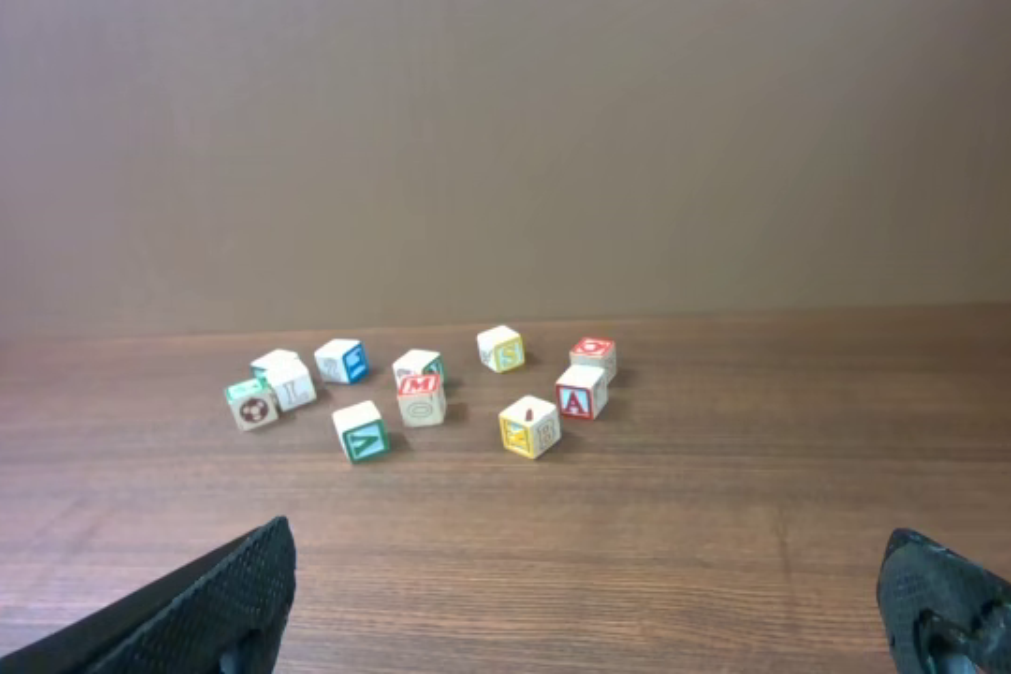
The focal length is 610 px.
Is it accurate to tell a viewer of this photo that the white cube at (528, 420) sits on the left side of the green-faced cube at (358, 422)?
=> No.
Scanning the photo from the right edge inward, does the white cube at (528, 420) show up later than the green-faced cube at (358, 422)?
=> No.
